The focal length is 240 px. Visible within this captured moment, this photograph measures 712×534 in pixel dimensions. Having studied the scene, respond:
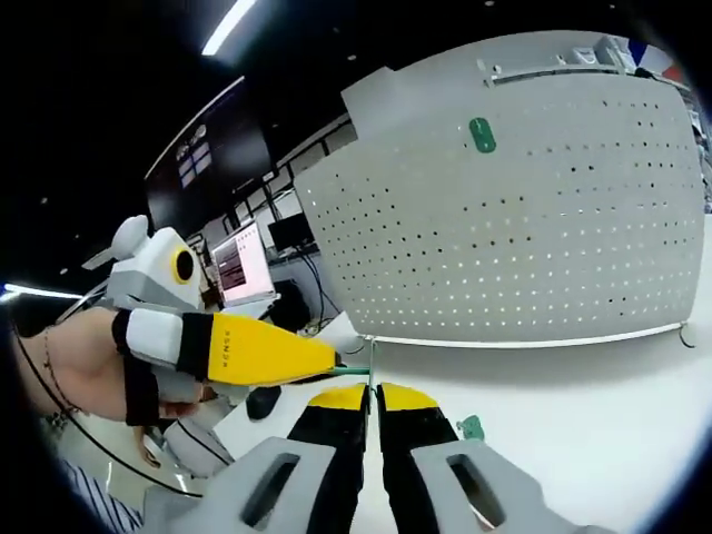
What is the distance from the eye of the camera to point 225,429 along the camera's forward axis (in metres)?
0.331

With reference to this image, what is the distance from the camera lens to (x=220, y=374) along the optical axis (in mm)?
83

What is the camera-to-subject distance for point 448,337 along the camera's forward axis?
0.387 meters

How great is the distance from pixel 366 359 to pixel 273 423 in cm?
22.4

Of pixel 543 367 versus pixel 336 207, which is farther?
pixel 336 207

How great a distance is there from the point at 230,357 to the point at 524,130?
328mm

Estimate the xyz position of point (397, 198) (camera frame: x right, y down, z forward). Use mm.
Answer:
(39, -108, 325)

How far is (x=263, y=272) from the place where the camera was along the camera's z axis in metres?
0.654

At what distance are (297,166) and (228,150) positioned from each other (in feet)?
13.424

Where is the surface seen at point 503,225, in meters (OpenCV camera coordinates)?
(0.167, -0.061, 0.259)

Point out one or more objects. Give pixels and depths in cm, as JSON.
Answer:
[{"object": "pegboard", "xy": [523, 211], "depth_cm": 23.6}]

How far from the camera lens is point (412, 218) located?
328 mm

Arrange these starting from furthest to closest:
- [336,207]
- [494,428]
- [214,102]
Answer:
[214,102]
[336,207]
[494,428]

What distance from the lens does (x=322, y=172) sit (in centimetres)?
37.6

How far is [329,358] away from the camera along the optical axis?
10.9cm

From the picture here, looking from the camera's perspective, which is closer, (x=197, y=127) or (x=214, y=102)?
(x=214, y=102)

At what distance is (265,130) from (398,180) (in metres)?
0.415

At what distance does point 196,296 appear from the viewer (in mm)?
148
